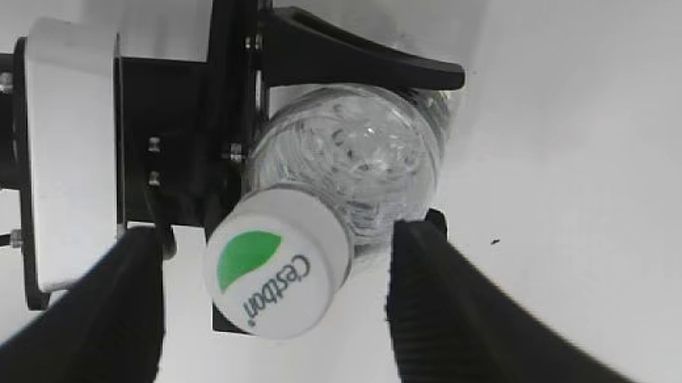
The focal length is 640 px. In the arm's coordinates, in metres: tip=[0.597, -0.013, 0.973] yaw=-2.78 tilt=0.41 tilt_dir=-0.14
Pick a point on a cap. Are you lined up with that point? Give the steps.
Cap: at (277, 261)
Going straight down, the gripper lands at: (306, 236)
Gap right in the picture ~ -0.006 m
Gap up in the picture ~ -0.006 m
Picture right, in the arm's axes = (cos(yaw), sin(yaw)) = (cos(-2.78), sin(-2.78)) = (-0.935, -0.354)
Picture up, in the arm's axes = (-sin(yaw), cos(yaw)) = (0.354, -0.935)
Move = gap right * picture right + gap up * picture up = -0.006 * (-0.935, -0.354) + (-0.006) * (0.354, -0.935) = (0.003, 0.008) m
New position = tip + move = (0.597, -0.013) + (0.003, 0.008) = (0.600, -0.005) m
Length of the move = sqrt(0.003**2 + 0.008**2) = 0.009 m
Lined up (within 0.02 m)? 0.009 < 0.02, so yes
